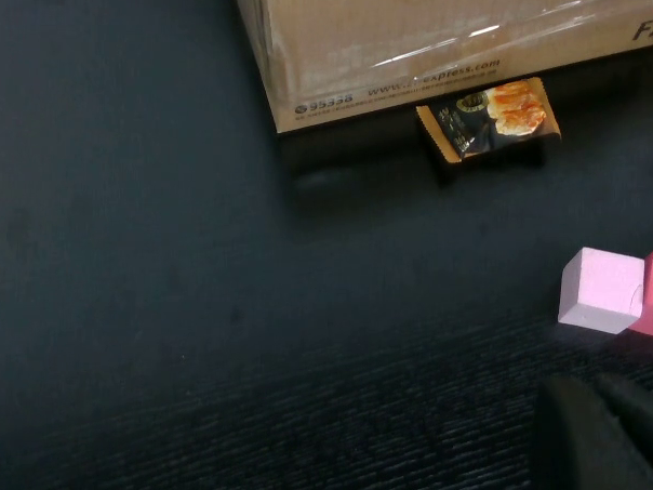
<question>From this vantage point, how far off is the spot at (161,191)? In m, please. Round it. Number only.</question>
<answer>0.44</answer>
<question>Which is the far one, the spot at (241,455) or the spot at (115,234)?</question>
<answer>spot at (115,234)</answer>
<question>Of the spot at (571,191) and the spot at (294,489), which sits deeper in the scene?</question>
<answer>spot at (571,191)</answer>
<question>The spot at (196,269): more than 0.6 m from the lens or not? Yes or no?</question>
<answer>No</answer>
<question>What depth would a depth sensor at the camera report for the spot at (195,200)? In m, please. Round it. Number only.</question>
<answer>0.43</answer>
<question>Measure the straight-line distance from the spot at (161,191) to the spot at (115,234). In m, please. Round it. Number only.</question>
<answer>0.04</answer>
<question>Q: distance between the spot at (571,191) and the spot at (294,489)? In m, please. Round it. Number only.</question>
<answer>0.26</answer>
